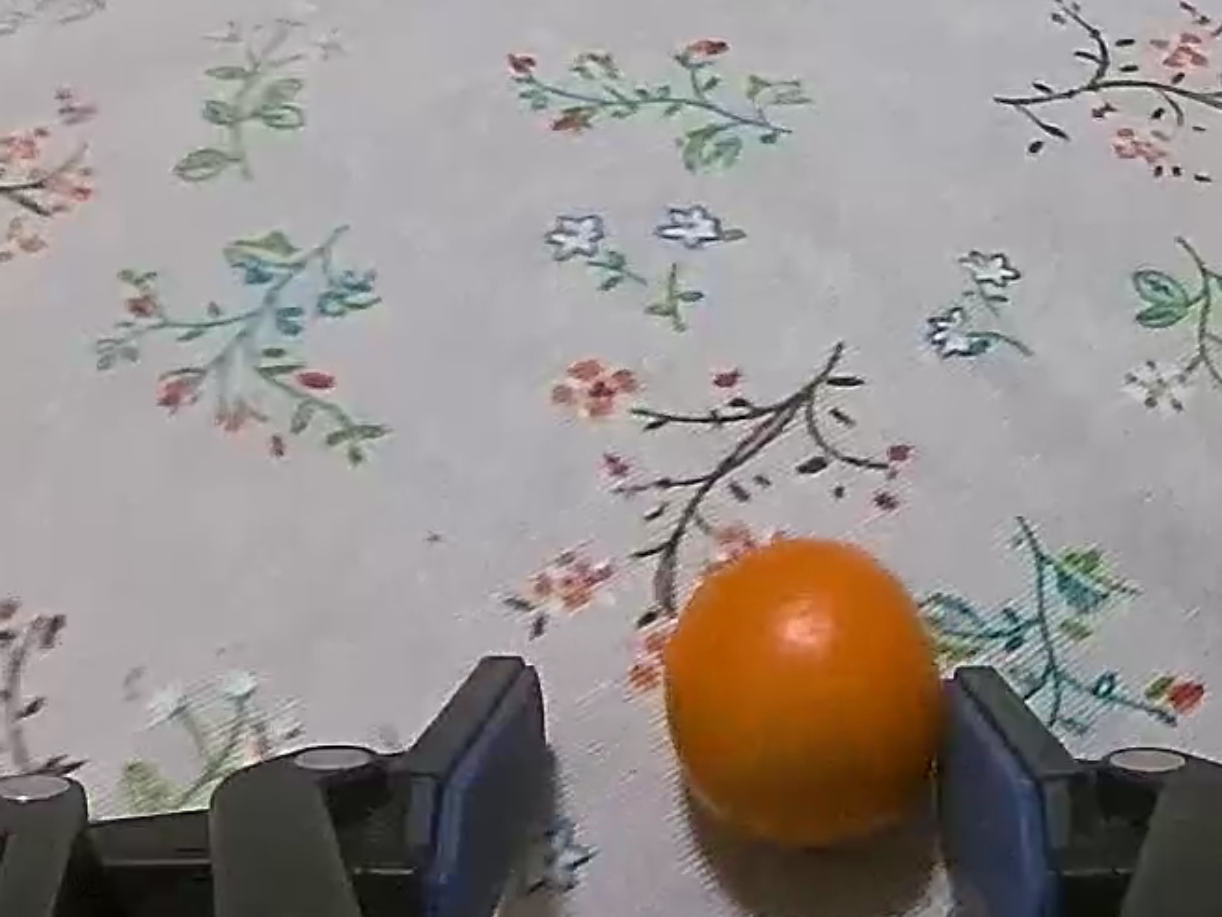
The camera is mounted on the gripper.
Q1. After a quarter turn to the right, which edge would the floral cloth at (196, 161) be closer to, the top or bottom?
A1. top

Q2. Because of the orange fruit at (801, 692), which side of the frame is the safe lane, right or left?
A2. left

